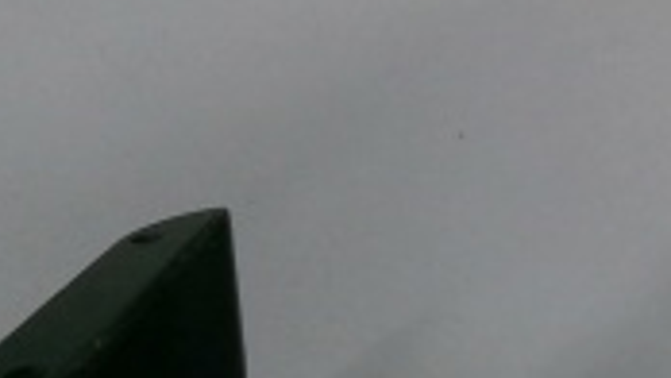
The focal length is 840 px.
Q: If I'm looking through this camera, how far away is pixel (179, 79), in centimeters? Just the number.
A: 16.8
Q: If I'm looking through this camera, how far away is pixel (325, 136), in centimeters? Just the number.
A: 15.6
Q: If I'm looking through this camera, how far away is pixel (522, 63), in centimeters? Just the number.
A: 16.1
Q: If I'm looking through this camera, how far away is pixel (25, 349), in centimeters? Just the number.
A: 7.2
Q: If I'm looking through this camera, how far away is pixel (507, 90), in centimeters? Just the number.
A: 15.8
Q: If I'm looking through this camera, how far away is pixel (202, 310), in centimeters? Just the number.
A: 9.1
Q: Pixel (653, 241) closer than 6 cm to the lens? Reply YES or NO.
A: NO
